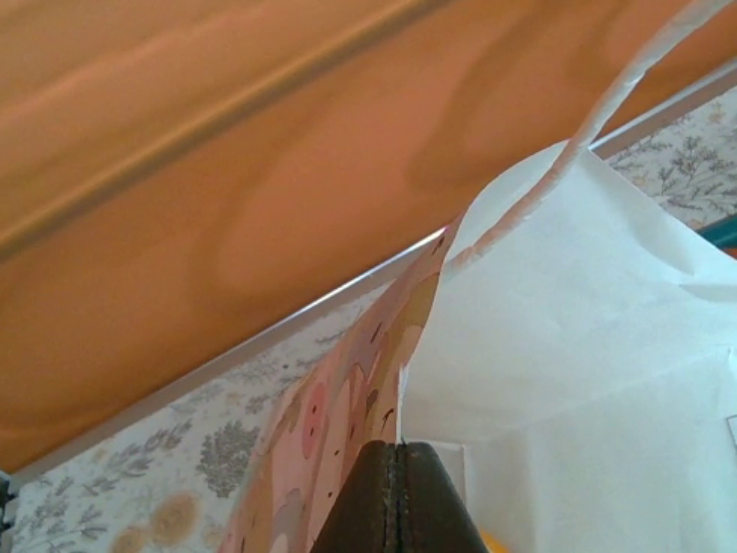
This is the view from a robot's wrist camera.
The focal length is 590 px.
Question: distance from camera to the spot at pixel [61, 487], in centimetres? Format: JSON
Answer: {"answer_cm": 51}

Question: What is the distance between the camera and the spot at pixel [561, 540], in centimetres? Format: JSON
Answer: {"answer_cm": 25}

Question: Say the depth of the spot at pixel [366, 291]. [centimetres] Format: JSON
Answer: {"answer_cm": 53}

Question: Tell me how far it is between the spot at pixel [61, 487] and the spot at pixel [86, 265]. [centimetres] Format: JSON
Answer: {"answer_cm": 20}

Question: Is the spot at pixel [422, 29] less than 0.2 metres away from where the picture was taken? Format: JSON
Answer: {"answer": false}

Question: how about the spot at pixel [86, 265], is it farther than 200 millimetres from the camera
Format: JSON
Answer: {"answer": true}

